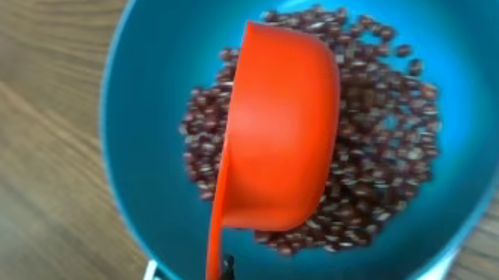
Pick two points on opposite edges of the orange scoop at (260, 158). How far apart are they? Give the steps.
Physical size ≈ 3.4 cm
Edge pixels: (223, 152), (328, 170)
Size in pixels = sqrt((328 - 223)^2 + (170 - 152)^2) = 107 px
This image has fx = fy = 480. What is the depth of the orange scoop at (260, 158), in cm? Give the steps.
Distance from the camera = focal length * physical size / size in pixels = 480 * 3.4 / 107 = 15.3 cm
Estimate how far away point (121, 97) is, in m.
0.227
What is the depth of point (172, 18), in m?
0.232
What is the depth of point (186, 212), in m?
0.232
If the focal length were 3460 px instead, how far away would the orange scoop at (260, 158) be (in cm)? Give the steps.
Distance from the camera = focal length * physical size / size in pixels = 3460 * 3.4 / 107 = 109.9 cm
